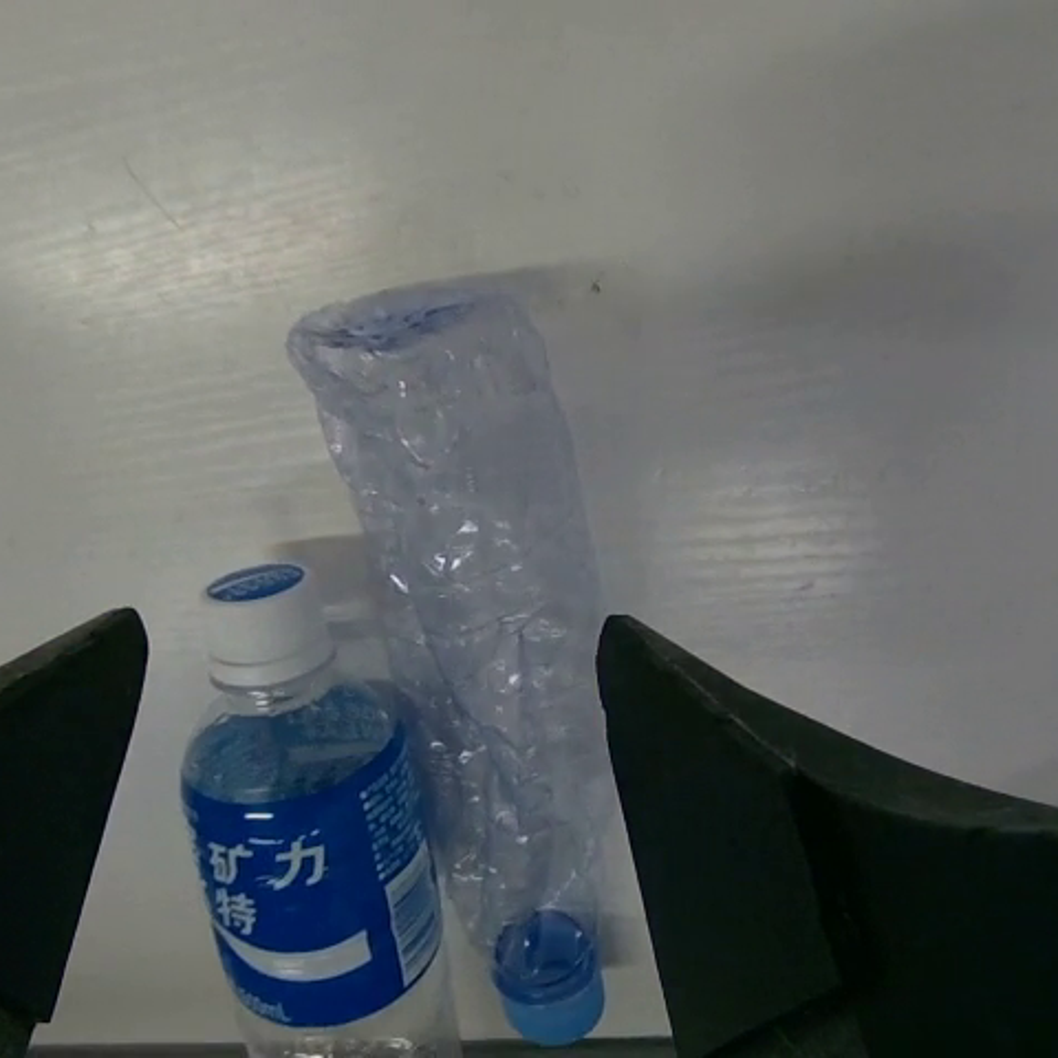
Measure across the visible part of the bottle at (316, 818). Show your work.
Actual size ≈ 5.7 cm
Opposite edges: (194, 840), (419, 800)
Size in the image = √((419 - 194)² + (840 - 800)²) = 229 px
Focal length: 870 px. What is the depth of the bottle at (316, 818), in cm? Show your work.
Distance from the camera = focal length · actual size / size in the image = 870 · 5.7 / 229 = 21.7 cm
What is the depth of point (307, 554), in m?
0.240
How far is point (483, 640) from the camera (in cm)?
23.7
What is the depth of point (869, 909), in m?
0.062
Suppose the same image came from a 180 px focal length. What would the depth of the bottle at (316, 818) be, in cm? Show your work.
Distance from the camera = focal length · actual size / size in the image = 180 · 5.7 / 229 = 4.5 cm
